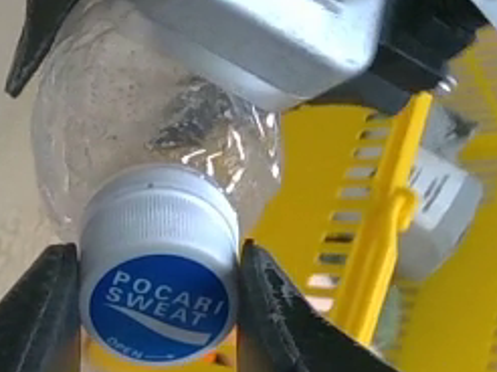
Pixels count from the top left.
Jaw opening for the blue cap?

approximately 0.027 m

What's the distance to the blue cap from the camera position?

approximately 0.138 m

